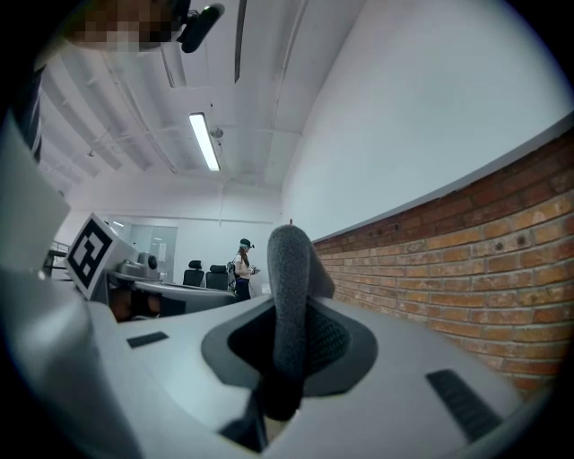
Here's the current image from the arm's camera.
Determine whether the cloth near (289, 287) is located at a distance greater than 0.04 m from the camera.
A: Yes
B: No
A

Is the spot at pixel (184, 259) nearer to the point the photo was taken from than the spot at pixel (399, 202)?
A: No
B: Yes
A

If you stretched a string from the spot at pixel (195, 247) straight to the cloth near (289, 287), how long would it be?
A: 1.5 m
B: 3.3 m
B

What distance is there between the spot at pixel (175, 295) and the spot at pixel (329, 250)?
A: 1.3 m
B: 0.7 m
A

